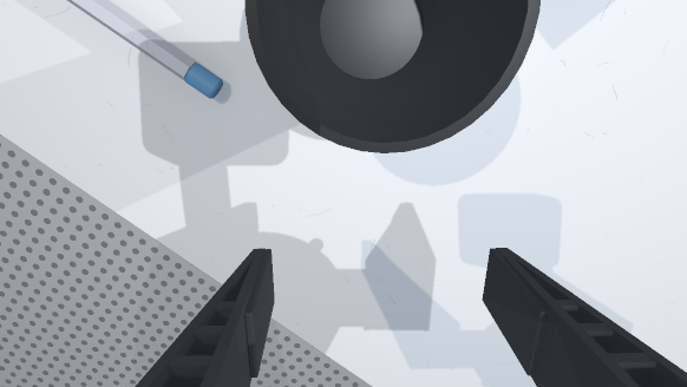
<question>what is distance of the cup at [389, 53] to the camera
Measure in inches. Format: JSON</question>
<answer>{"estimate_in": 7.0}</answer>
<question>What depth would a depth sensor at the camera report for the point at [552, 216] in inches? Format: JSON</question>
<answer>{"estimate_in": 8.2}</answer>
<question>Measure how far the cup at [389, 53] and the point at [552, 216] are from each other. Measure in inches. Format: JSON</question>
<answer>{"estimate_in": 4.7}</answer>
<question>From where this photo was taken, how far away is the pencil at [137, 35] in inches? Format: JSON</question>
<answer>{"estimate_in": 6.7}</answer>
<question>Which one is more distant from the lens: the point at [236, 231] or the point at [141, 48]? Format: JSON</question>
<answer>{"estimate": "point at [236, 231]"}</answer>
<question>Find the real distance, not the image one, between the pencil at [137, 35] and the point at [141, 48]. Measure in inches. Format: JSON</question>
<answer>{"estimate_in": 0.2}</answer>
